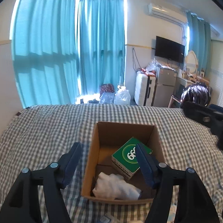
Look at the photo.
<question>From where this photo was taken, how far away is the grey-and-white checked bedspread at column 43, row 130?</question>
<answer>401 mm</answer>
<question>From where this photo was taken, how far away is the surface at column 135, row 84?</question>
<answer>2108 mm</answer>
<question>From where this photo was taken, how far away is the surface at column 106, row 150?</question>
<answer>355 mm</answer>
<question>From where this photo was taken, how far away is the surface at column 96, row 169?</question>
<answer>290 mm</answer>
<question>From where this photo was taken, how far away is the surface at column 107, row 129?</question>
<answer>328 mm</answer>
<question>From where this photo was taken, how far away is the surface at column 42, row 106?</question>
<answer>571 mm</answer>
